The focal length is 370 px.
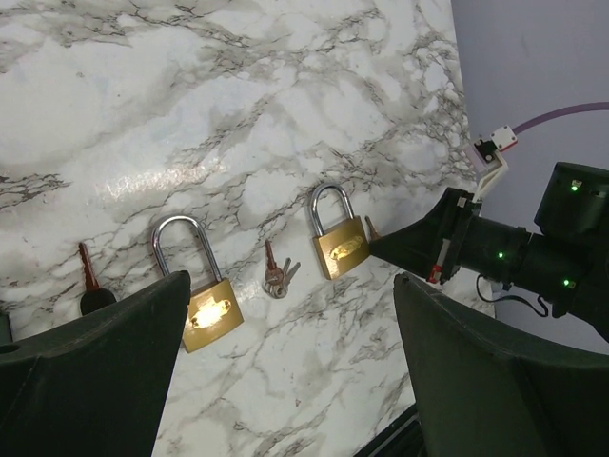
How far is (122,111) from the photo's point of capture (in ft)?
0.961

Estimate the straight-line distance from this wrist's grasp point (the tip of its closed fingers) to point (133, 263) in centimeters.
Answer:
20.1

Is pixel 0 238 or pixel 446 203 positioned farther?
pixel 446 203

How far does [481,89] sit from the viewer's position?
0.600 meters

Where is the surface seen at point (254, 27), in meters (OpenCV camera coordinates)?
(-0.051, -0.201, 0.362)

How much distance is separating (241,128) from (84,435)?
311 millimetres

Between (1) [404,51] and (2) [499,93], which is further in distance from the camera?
(2) [499,93]

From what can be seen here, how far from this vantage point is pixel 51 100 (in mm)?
265

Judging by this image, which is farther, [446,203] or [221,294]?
[446,203]

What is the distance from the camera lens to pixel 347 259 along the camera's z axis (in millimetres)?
419

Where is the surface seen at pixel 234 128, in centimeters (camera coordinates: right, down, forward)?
(-6.8, -9.9, 35.1)

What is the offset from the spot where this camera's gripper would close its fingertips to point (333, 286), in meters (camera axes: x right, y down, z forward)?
(0.037, 0.042, 0.277)

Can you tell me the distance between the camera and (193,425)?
33.1 centimetres

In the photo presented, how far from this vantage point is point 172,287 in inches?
5.16

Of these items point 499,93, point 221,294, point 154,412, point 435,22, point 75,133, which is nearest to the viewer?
point 154,412

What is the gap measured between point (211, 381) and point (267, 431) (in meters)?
0.089

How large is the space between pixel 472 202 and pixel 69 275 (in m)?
0.352

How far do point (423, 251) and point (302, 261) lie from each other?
135 millimetres

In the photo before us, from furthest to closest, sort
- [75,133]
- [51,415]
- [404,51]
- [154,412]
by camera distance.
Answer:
1. [404,51]
2. [75,133]
3. [154,412]
4. [51,415]

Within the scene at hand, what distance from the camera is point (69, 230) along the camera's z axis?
0.273 meters

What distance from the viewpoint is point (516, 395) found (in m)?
0.063

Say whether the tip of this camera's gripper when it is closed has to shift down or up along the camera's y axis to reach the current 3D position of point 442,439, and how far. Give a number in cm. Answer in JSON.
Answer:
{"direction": "down", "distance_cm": 3.6}

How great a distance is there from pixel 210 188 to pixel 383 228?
0.764 feet

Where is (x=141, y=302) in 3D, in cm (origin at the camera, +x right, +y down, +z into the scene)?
(-4.9, 2.0, 10.9)

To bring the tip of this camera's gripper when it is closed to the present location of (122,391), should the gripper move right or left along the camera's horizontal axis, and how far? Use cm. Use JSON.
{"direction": "left", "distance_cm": 4.2}

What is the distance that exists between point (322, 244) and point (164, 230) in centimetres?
16.2

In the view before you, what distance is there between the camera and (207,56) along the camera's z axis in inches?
13.15
